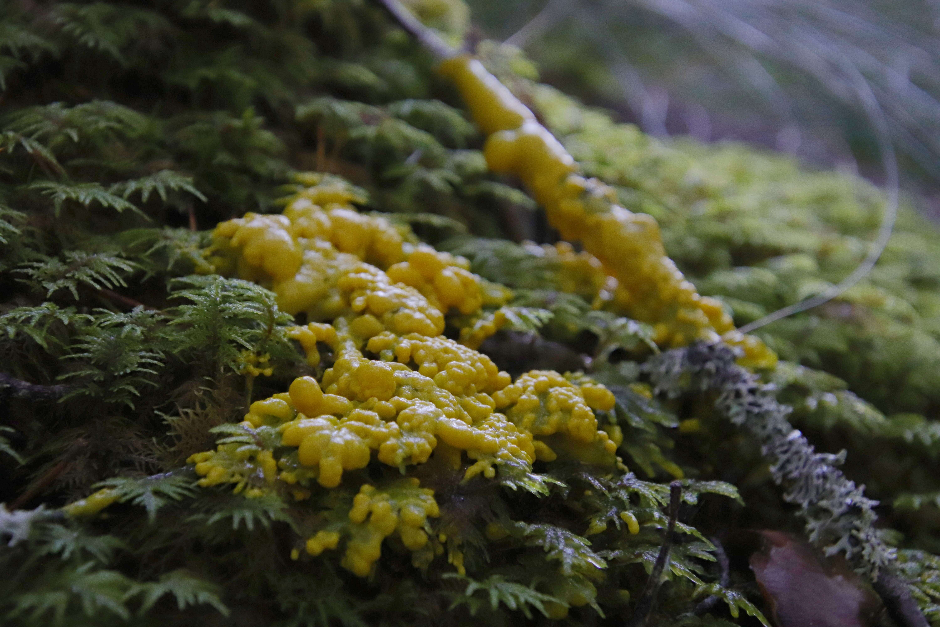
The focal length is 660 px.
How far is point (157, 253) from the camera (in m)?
0.106
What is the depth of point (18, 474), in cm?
8.2
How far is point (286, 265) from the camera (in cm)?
10.1
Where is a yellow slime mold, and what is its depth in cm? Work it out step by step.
Position in the image: (595, 219)
Opposite edges: (443, 64), (753, 366)
Apparent size = √((753 - 443)² + (366 - 64)²) = 433 px
Physical size ≈ 8.5 cm
Depth = focal length × physical size / apparent size = 660 × 8.5 / 433 = 13.0 cm
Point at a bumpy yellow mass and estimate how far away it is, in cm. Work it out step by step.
Position in the image: (388, 374)
Opposite edges: (215, 231), (614, 464)
Apparent size = √((614 - 215)² + (464 - 231)²) = 462 px
Physical size ≈ 6.6 cm
Depth = focal length × physical size / apparent size = 660 × 6.6 / 462 = 9.4 cm
